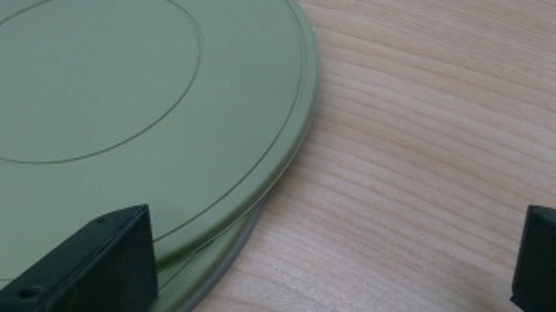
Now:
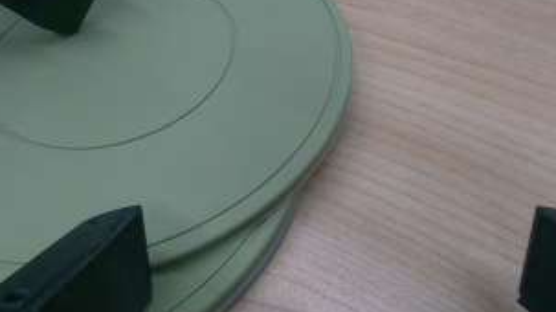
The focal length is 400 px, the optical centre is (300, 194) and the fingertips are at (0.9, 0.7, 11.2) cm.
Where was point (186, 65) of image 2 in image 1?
[152, 67]
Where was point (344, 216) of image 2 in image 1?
[309, 212]
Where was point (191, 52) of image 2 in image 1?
[158, 54]
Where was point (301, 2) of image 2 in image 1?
[266, 3]
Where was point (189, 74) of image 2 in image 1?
[156, 76]
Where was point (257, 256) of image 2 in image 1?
[222, 252]
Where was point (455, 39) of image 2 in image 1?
[421, 36]
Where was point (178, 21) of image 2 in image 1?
[146, 24]
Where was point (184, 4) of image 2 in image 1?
[148, 11]
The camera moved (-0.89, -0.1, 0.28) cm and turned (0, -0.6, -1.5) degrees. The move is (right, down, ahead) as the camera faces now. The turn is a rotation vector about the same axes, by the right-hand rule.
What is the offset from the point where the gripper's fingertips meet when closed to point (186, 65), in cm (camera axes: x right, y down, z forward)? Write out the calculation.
In image 1: (152, 67)
Lens distortion: small
Without the rotation = (152, 67) rotated by (0, 0.6, 1.5) degrees = (160, 64)
Disparity in x = 160 − 186 = -26 px
Pixels from centre = 160 − 300 = -140 px
Depth = (focal length × move right − pixels from centre × move ahead) ÷ disparity = (400 × (-0.89) − (-140) × 0.28) ÷ (-26) = (-356 − (-39.2)) ÷ (-26) = -316.8 ÷ (-26) = 12.2 cm
Right of the camera = (x − centre x) × depth ÷ focal length = (186 − 300) × 12.2 ÷ 400 = -3.5 cm
Down from the camera = (y − centre y) × depth ÷ focal length = (65 − 194) × 12.2 ÷ 400 = -3.9 cm
From the fingertips = (right, down, depth) − fingertips = (-3.5, -3.9, 12.2) − (0.9, 0.7, 11.2) = (-4.4, -4.6, 1.0) cm
Between the fingers? no
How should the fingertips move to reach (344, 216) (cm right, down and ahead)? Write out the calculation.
In image 1: (309, 212)
Lens distortion: small
Without the rotation = (309, 212) rotated by (0, 0.6, 1.5) degrees = (313, 212)
Disparity in x = 313 − 344 = -31 px
Pixels from centre = 313 − 300 = 13 px
Depth = (focal length × move right − pixels from centre × move ahead) ÷ disparity = (400 × (-0.89) − 13 × 0.28) ÷ (-31) = (-356 − 3.64) ÷ (-31) = -359.64 ÷ (-31) = 11.6 cm
Right of the camera = (x − centre x) × depth ÷ focal length = (344 − 300) × 11.6 ÷ 400 = 1.3 cm
Down from the camera = (y − centre y) × depth ÷ focal length = (216 − 194) × 11.6 ÷ 400 = 0.6 cm
From the fingertips = (right, down, depth) − fingertips = (1.3, 0.6, 11.6) − (0.9, 0.7, 11.2) = (0.4, -0.1, 0.4) cm
Between the fingers? yes
